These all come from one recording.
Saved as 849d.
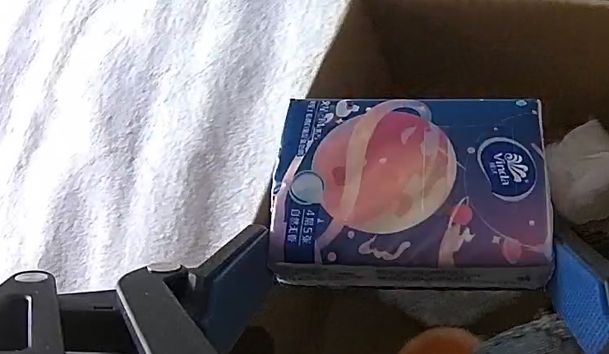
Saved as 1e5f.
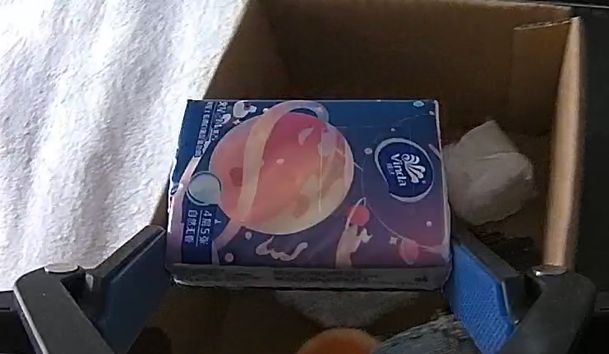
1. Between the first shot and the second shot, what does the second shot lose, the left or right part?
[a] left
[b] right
a
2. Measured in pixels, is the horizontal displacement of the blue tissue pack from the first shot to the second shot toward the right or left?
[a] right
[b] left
b
